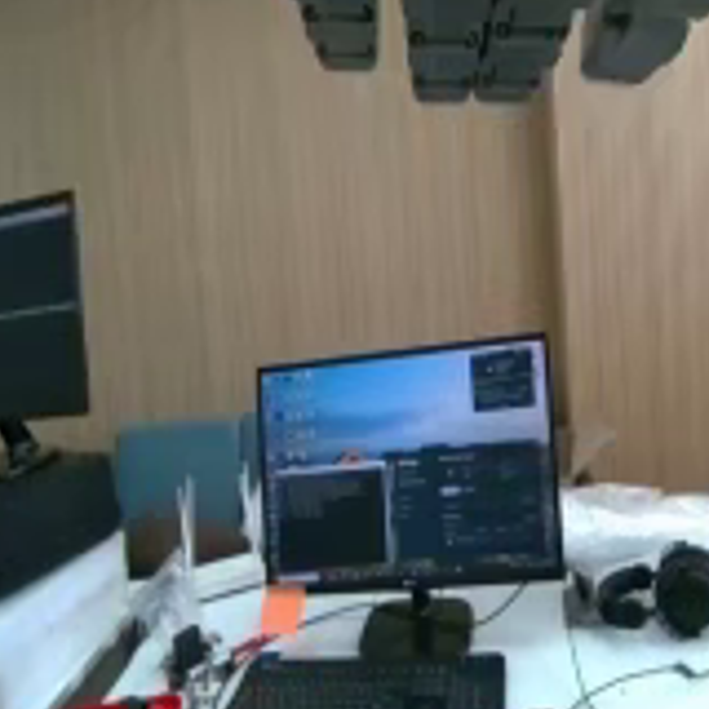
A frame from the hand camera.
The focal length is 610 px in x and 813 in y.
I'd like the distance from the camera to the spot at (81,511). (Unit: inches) Depth: 51.0 inches.
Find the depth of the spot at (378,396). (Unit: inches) It's roughly 43.6 inches from the lens.
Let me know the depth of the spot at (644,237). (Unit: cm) It's about 240.3 centimetres away.
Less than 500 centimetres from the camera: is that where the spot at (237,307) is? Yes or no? Yes.
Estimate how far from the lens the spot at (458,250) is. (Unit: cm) It's roughly 271.2 centimetres from the lens.
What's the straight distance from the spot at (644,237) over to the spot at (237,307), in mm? It comes to 1801 millimetres.
